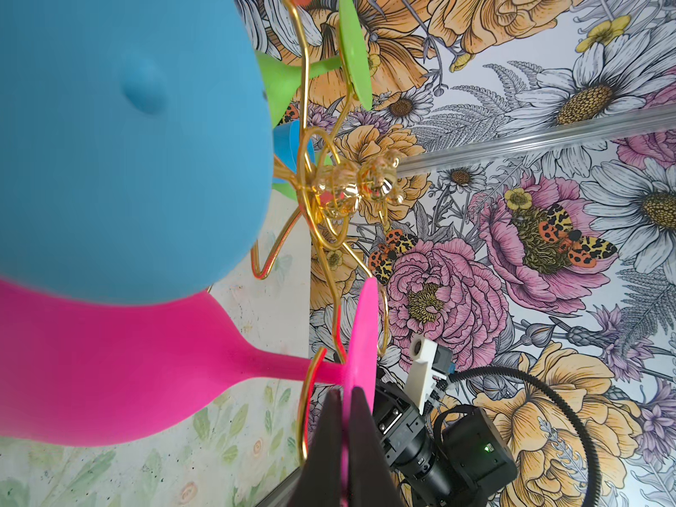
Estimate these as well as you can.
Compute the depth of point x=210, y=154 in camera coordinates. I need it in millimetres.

Its depth is about 66 mm.

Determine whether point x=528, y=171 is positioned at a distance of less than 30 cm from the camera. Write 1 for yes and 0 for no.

0

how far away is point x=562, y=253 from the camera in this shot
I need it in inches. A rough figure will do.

Roughly 26 in from the viewpoint.

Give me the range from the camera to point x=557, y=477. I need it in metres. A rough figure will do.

It's about 0.58 m away.

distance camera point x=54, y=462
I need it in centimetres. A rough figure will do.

Close to 27 cm.

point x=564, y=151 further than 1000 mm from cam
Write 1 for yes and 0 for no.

0

